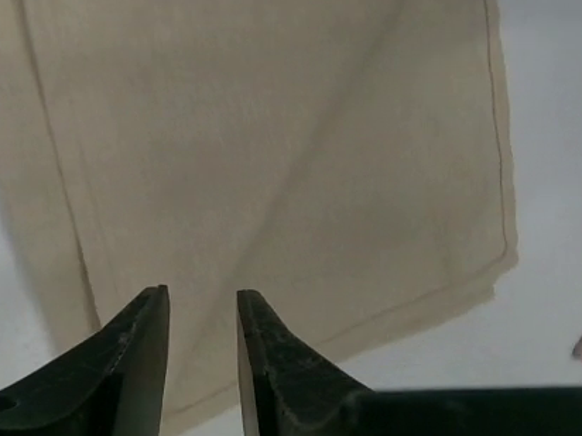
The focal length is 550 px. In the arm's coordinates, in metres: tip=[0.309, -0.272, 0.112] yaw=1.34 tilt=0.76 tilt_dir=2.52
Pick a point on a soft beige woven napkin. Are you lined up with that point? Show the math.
Soft beige woven napkin: pixel (267, 74)
Spot straight below the gripper: (131, 232)
Offset right in the picture: about 0.064 m
Offset up in the picture: about 0.068 m
Picture right, in the arm's axes = (cos(yaw), sin(yaw)) = (cos(1.34), sin(1.34)) = (0.229, 0.973)
Picture up, in the arm's axes = (-sin(yaw), cos(yaw)) = (-0.973, 0.229)
Move = offset right * picture right + offset up * picture up = 0.064 * (0.229, 0.973) + 0.068 * (-0.973, 0.229) = (-0.052, 0.078) m
Goal = tip + move = (0.309, -0.272) + (-0.052, 0.078) = (0.257, -0.194) m
Distance to move = sqrt((-0.052)^2 + 0.078^2) = 0.094 m
Lined up (within 0.02 m)? 0.094 >= 0.02, so no
